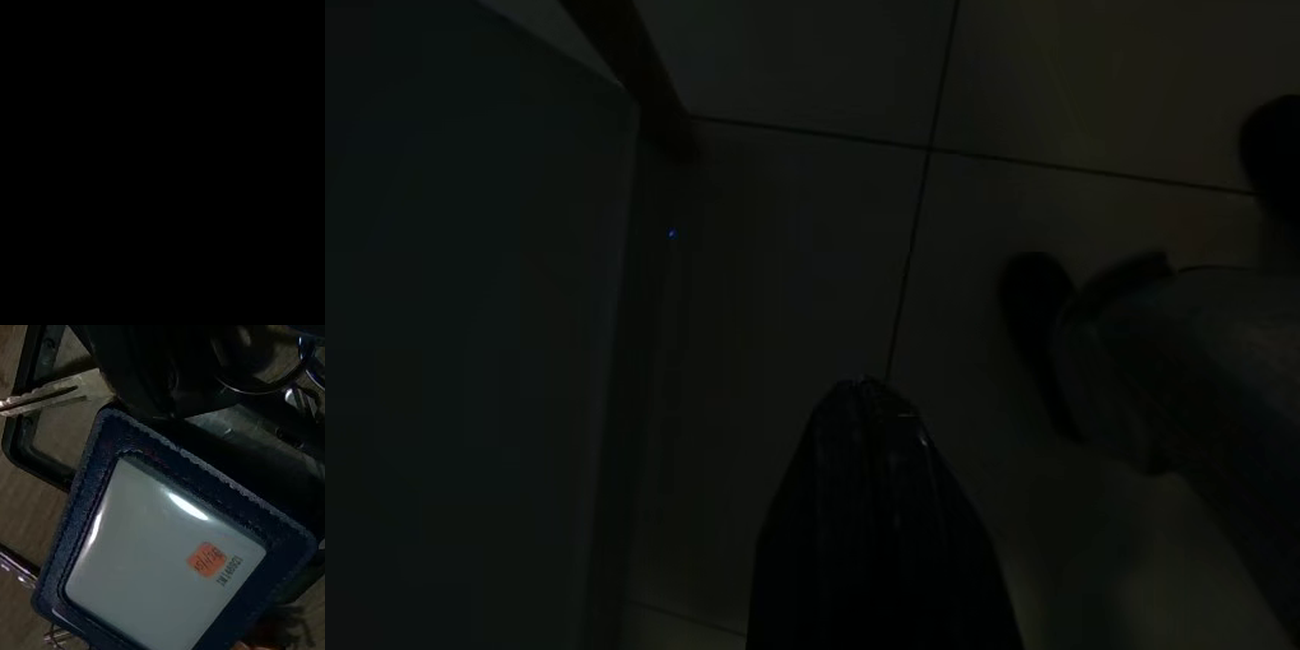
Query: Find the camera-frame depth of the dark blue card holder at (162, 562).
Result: Approximately 163 mm.
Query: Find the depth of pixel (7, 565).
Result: Approximately 215 mm.
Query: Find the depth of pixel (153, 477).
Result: Approximately 143 mm.
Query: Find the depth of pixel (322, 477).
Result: Approximately 137 mm.
